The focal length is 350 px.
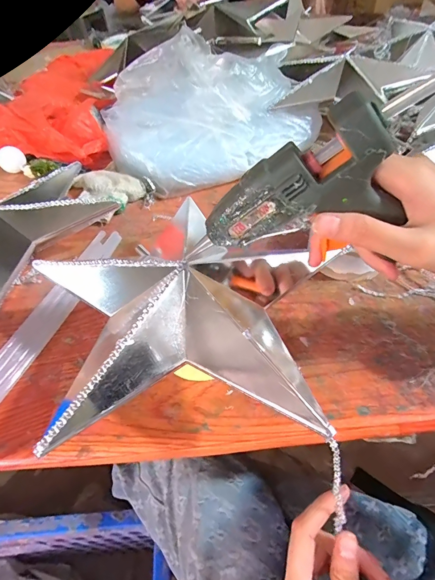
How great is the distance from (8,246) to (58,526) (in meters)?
0.413

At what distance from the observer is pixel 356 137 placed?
0.544 ft

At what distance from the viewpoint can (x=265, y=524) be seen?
0.365 meters

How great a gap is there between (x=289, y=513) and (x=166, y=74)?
1.970 ft

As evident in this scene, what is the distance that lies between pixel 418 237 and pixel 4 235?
439 millimetres

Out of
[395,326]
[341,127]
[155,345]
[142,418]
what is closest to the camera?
[341,127]

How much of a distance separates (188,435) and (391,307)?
0.741ft

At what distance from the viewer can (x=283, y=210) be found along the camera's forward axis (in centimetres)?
19.7

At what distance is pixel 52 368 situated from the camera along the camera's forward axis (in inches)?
12.61

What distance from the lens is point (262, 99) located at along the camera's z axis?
499 millimetres

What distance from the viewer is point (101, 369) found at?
21.4cm

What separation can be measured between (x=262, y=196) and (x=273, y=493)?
0.365m

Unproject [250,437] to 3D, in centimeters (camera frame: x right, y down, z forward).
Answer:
(2.6, 11.6, 27.2)

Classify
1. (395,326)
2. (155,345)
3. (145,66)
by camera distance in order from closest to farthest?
(155,345) < (395,326) < (145,66)

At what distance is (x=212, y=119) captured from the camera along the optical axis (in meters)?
0.488

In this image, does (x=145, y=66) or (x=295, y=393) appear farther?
(x=145, y=66)

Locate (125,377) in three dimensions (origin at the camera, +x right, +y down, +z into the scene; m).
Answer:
(-0.058, 0.054, 0.217)

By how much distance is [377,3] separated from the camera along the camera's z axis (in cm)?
197.1

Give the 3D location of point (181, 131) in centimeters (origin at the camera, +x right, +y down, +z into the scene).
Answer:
(-5.0, -22.0, 48.2)

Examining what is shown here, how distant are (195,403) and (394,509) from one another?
10.76 inches

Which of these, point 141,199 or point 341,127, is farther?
point 141,199

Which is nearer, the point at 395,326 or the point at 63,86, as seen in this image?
the point at 395,326

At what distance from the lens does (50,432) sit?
0.649 ft
